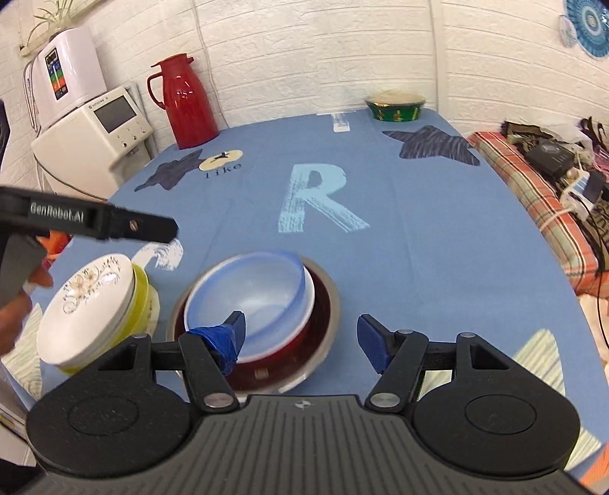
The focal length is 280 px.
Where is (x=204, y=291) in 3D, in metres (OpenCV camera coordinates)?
(-0.089, 0.039, 0.240)

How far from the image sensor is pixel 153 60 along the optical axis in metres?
0.70

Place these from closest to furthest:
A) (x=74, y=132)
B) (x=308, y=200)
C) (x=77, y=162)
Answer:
(x=308, y=200) → (x=74, y=132) → (x=77, y=162)

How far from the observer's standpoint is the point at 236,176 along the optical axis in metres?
0.53

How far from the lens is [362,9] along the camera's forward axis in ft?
1.86

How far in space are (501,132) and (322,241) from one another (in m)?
0.83

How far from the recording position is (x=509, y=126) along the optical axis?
0.69 metres

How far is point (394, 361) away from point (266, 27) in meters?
0.88

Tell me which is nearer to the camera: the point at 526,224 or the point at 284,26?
the point at 526,224

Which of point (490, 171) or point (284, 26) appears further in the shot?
point (284, 26)

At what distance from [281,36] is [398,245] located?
28.03 inches

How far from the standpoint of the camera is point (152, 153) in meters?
0.93

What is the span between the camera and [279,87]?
0.76m

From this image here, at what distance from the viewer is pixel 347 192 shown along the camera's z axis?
41.4cm

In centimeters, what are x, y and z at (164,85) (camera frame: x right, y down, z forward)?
(-42.1, -48.8, 67.7)

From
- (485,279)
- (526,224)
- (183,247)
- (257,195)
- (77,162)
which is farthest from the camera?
(77,162)

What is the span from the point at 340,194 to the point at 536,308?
0.31m

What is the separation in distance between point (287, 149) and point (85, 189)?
0.77 metres

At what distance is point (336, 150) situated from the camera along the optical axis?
1.776ft

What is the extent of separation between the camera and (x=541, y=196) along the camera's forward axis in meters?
0.45

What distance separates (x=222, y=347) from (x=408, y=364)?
0.06m

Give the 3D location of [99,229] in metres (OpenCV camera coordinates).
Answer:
(-0.108, -0.010, 0.122)
